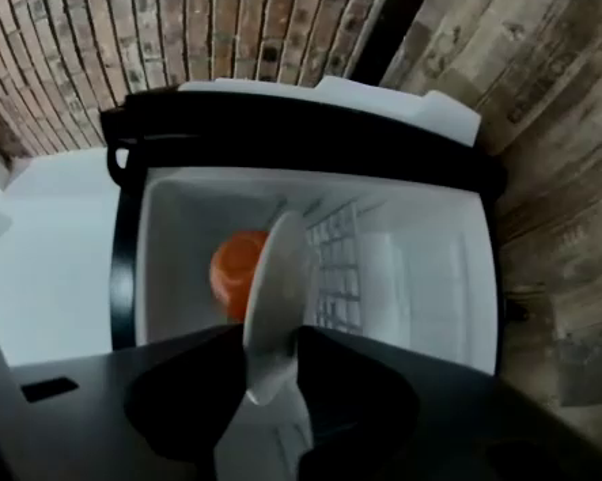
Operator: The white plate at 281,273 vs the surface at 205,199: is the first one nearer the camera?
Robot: Yes
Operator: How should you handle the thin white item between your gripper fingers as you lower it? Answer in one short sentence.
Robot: Keep a steady, gentle grip on it and lower it slowly so it doesn't knock against anything.
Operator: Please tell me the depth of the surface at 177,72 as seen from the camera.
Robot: I'd estimate 14.1 inches.
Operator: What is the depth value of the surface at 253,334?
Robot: About 3.4 inches from the camera.
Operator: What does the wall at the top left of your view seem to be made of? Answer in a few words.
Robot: Reddish-brown bricks
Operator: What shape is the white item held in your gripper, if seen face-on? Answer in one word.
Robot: Round
